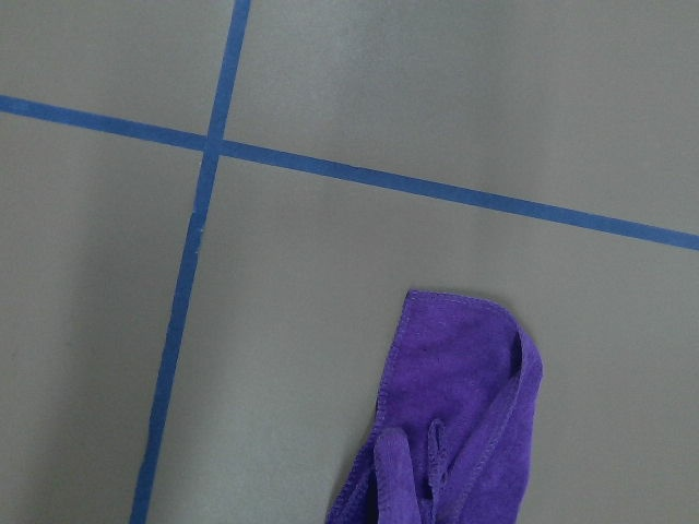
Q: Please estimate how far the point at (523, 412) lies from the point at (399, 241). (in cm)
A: ~13.0 cm
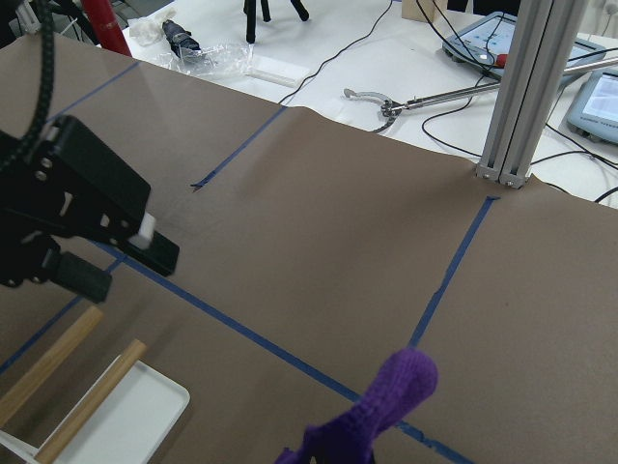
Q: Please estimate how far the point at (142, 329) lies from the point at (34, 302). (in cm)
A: ~16.9 cm
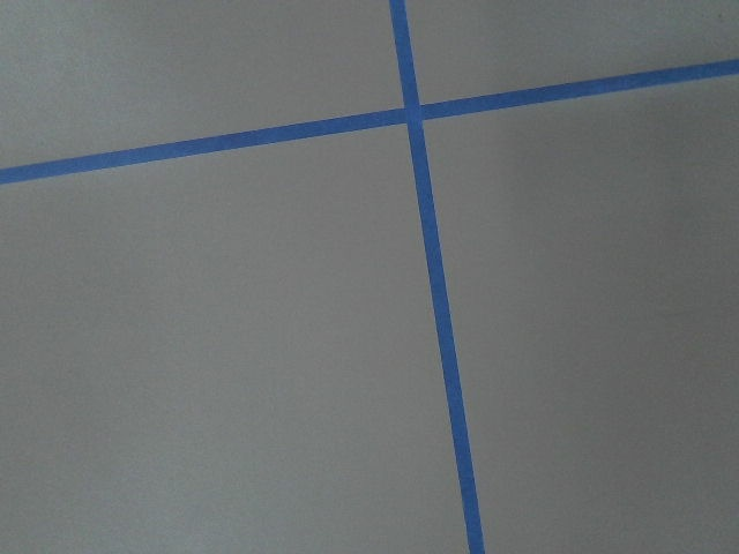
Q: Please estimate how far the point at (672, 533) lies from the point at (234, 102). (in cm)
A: ~40.4 cm
